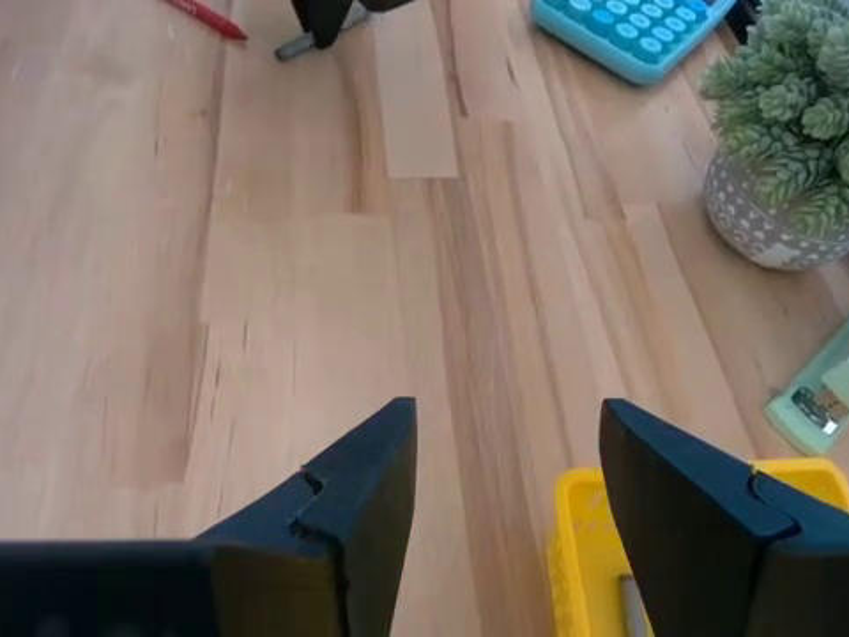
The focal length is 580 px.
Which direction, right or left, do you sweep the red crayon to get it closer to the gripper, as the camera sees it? right
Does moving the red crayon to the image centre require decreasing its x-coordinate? no
